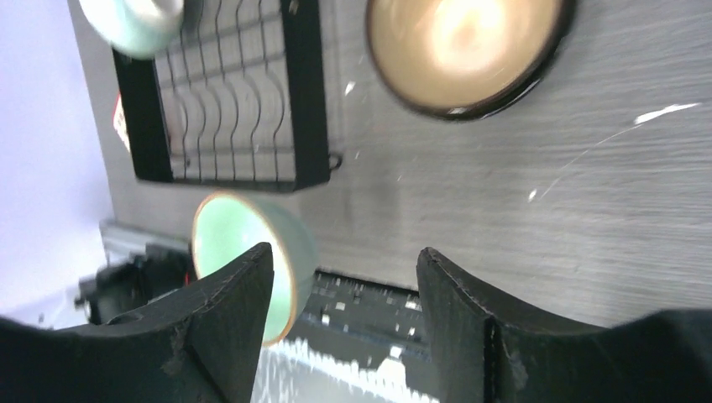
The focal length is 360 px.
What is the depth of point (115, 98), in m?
0.601
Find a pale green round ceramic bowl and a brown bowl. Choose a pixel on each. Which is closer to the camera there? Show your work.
Pale green round ceramic bowl: pixel (238, 222), depth ≈ 29.6 cm
Brown bowl: pixel (463, 52), depth ≈ 24.9 cm
Compare the depths: 24.9 < 29.6
Answer: brown bowl
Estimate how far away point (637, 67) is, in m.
0.217
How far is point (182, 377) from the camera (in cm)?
6.9
